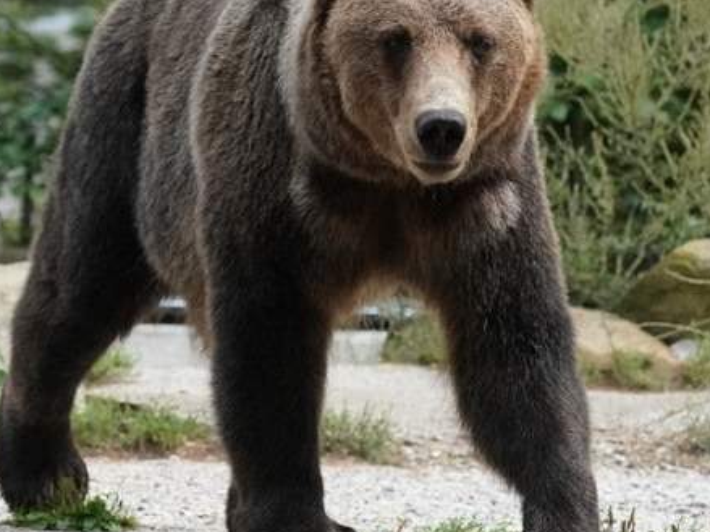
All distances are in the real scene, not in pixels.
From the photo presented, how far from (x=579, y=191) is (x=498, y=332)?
11.0m

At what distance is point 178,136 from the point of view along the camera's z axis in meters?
12.0

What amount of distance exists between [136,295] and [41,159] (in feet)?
39.0

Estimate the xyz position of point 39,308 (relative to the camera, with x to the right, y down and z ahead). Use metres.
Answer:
(-0.94, 0.13, 13.25)

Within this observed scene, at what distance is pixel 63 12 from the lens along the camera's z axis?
1743 inches

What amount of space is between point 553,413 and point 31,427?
3.08 m

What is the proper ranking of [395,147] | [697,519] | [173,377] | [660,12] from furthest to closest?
[660,12] > [173,377] > [697,519] > [395,147]

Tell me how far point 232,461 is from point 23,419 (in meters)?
2.45

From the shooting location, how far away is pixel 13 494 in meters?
13.2

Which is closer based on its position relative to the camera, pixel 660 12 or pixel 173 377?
pixel 173 377

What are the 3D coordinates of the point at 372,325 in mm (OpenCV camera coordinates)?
(85, 285, 21133)

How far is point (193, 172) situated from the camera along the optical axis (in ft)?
38.0

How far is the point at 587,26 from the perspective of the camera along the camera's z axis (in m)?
19.9

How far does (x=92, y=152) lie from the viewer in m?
13.0

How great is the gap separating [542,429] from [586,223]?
10450 millimetres

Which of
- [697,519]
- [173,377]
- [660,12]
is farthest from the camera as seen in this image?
[660,12]

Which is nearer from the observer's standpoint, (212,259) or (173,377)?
(212,259)

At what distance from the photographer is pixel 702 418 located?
57.3 feet

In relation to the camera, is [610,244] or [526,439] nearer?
[526,439]

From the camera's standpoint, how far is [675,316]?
797 inches

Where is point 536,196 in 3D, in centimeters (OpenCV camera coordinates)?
(44, -17, 1075)

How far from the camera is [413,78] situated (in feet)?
31.9

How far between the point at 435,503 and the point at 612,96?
5857 millimetres
